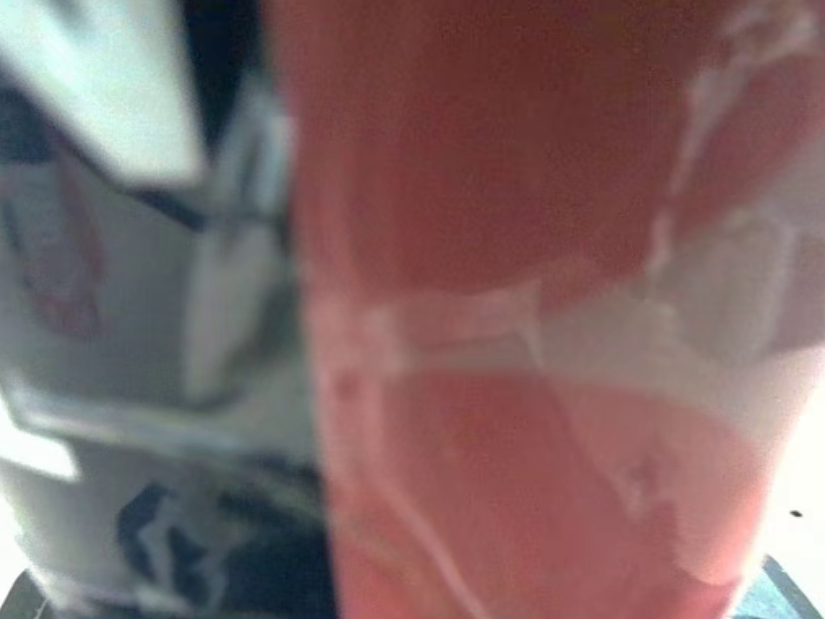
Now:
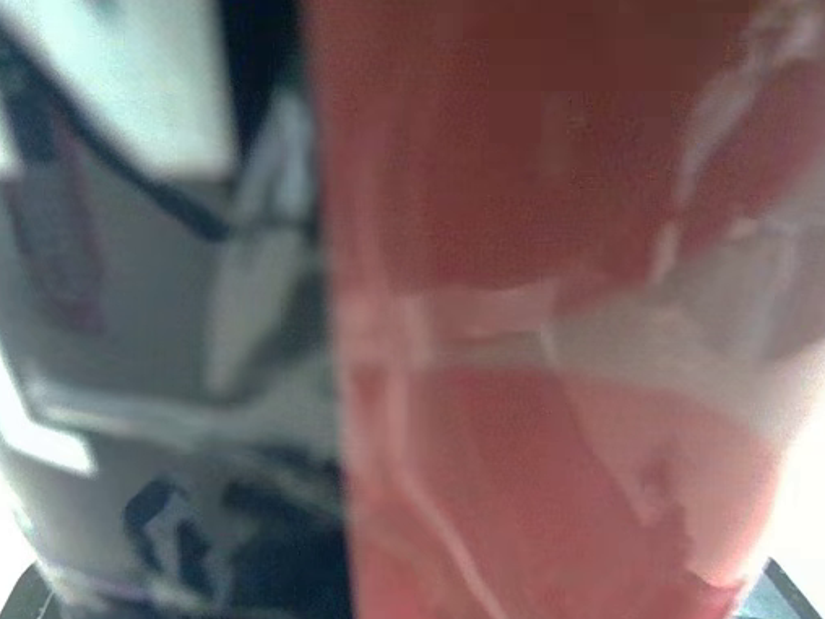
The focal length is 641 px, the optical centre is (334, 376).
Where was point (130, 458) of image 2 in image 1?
moved
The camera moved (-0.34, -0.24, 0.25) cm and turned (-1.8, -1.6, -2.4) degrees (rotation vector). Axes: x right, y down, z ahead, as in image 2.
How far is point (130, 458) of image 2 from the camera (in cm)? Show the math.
Match in image 1: it moved, so can't triangulate
Estimated depth ≈ 4.8 cm
